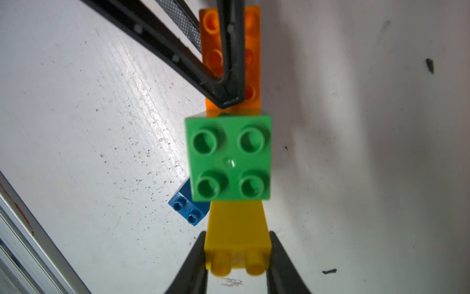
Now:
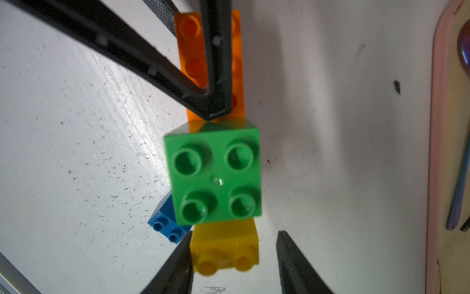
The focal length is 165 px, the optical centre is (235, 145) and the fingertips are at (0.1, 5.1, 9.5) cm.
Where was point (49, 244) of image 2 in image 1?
[83, 223]
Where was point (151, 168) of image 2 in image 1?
[172, 153]
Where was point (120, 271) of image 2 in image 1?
[142, 254]
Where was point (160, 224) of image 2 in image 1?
[179, 204]
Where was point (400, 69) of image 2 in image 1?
[432, 46]
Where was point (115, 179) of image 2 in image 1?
[140, 163]
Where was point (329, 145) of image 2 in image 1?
[351, 131]
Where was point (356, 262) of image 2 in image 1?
[384, 265]
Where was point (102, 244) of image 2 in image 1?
[127, 226]
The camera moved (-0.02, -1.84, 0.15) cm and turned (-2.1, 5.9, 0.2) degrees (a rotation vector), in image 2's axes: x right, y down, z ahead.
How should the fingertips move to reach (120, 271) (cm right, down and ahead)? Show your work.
Match in image 1: (142, 254)
Lens distortion: small
Corrected for the turn = (142, 254) rotated by (2.1, -5.9, -0.2) degrees = (121, 253)
Parallax in y = 253 - 271 = -18 px
Pixels from centre = 253 - 145 = 108 px
Depth = (focal length · move down - pixels from centre · move ahead) / parallax = (165 · (-1.84) - 108 · 0.15) / (-18) = (-303.6 - 16.2) / (-18) = -319.8 / (-18) = 17.8 cm
Right of the camera ≈ -12.4 cm
Down from the camera ≈ 12.7 cm
Offset = (right, down, depth) - fingertips = (-12.4, 12.7, 17.8) - (0.1, 5.1, 9.5) = (-12.5, 7.6, 8.3) cm
Would closing now pinch that exact spot? no
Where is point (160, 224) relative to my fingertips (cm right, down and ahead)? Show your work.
Match in image 1: (179, 204)
Lens distortion: small
Corrected for the turn = (179, 204) rotated by (2.1, -5.9, -0.2) degrees = (160, 200)
Parallax in y = 200 - 224 = -24 px
Pixels from centre = 200 - 145 = 55 px
Depth = (focal length · move down - pixels from centre · move ahead) / parallax = (165 · (-1.84) - 55 · 0.15) / (-24) = (-303.6 - 8.25) / (-24) = -311.85 / (-24) = 13.0 cm
Right of the camera ≈ -5.9 cm
Down from the camera ≈ 5.8 cm
Offset = (right, down, depth) - fingertips = (-5.9, 5.8, 13.0) - (0.1, 5.1, 9.5) = (-6.0, 0.7, 3.5) cm
Would closing now pinch that exact spot? no
